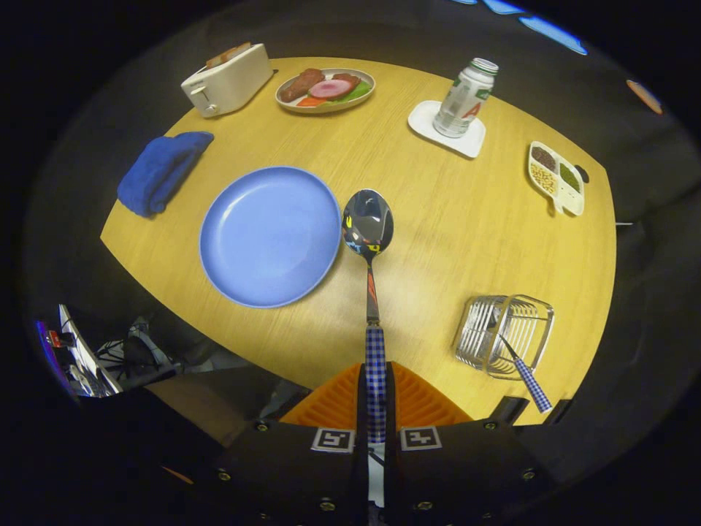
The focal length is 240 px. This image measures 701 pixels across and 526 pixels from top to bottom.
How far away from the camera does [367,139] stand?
0.347 m

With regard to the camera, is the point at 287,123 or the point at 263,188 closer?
the point at 263,188

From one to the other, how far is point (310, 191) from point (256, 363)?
276mm

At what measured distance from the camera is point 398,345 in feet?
0.925

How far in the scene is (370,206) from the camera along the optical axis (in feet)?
0.530

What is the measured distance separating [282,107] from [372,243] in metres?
0.456

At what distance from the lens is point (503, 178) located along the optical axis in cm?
32.2

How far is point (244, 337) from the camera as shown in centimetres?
28.9

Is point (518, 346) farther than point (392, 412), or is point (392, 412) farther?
point (518, 346)

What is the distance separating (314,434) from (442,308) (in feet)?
0.866

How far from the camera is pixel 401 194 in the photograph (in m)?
0.321

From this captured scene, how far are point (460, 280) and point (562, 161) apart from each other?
1.346 feet

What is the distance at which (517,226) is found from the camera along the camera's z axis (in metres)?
0.305

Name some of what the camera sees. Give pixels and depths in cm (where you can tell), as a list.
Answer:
- bottle (465, 98)
- blue cloth (162, 169)
- divided snack dish (555, 179): 30.2 cm
- blue plate (269, 236): 30.9 cm
- white toaster (227, 79)
- wire cutlery holder (504, 335)

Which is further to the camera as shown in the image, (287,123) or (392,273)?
(287,123)

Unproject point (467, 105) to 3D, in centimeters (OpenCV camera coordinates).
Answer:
(16.0, -27.0, 24.5)

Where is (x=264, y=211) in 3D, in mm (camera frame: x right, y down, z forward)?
(-122, -83, 316)

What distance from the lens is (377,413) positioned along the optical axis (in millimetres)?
100
